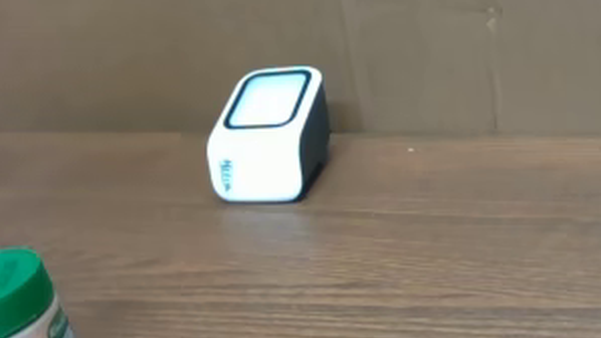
the surface at (163, 306) depth value - 47.6 centimetres
depth to the surface at (507, 272) - 42.5 centimetres
est. distance the surface at (163, 306) to the surface at (107, 97) - 48.7 centimetres
the surface at (77, 180) z distance from camera - 74.7 centimetres
estimated depth of the surface at (551, 53) - 56.9 centimetres
nearer of the surface at (197, 139) and the surface at (272, 172) - the surface at (272, 172)
